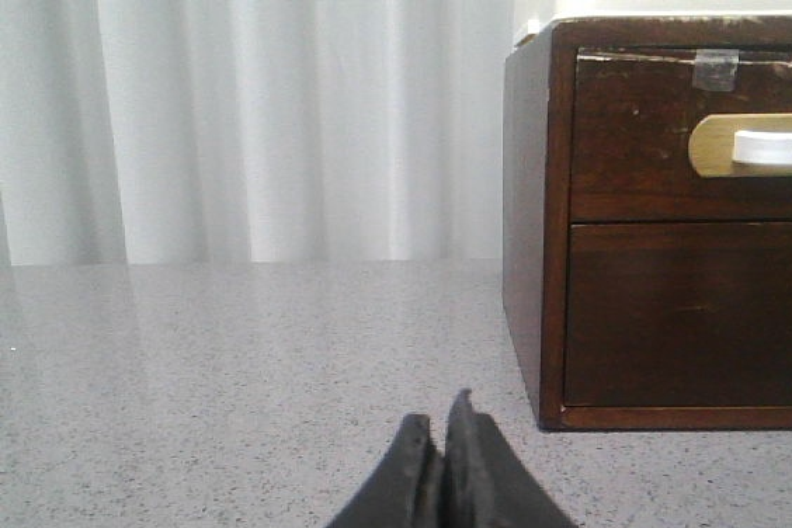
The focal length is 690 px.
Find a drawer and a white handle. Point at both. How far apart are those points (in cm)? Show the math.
Drawer: at (694, 315), depth: about 35.4 cm
White handle: at (763, 148), depth: about 30.7 cm
Gap in the image plane: about 7.6 cm
Depth gap = 35.4 - 30.7 = 4.7 cm
Straight-line distance = sqrt(gap in the image plane^2 + depth gap^2) = sqrt(7.6^2 + 4.7^2) = 8.9 cm
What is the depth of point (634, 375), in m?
0.364
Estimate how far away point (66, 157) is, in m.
0.757
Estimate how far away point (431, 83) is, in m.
0.734
